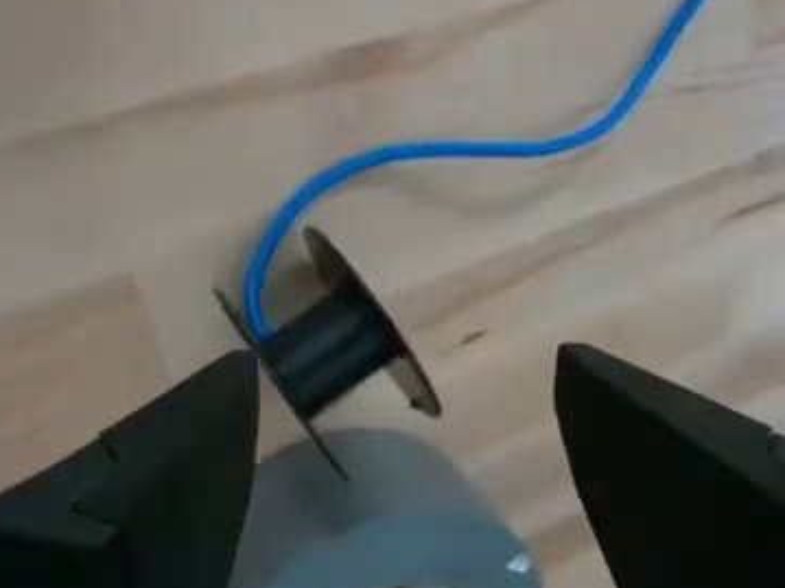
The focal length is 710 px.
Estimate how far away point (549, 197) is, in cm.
27.2
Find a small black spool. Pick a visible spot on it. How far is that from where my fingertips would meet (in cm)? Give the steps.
Where the fingertips would meet: at (400, 374), depth ≈ 11.0 cm
Small black spool: at (333, 346), depth ≈ 20.9 cm
Forward = object depth - fingertip depth = 20.9 - 11.0 = 9.9 cm
Right of the fingertips ≈ -1.0 cm
Down from the fingertips ≈ 0.9 cm
Straight-line distance = sqrt(forward^2 + right^2 + down^2) = sqrt(9.9^2 + (-1.0)^2 + 0.9^2) = 10.0 cm
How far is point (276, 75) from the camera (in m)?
0.220
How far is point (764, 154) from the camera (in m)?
0.305
